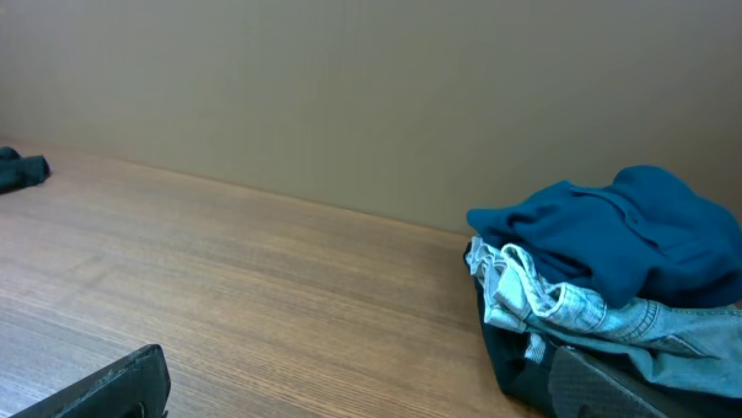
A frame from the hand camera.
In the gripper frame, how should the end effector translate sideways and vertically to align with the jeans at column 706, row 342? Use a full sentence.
In the gripper frame, pointing the fingers straight at the jeans at column 706, row 342 calls for a shift of 0.280 m right and 0.157 m down.
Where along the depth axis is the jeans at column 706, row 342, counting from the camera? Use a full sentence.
From where the picture was taken, the jeans are about 0.327 m away.
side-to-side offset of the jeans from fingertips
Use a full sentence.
The side-to-side move that centers the gripper on the jeans is 0.280 m right.
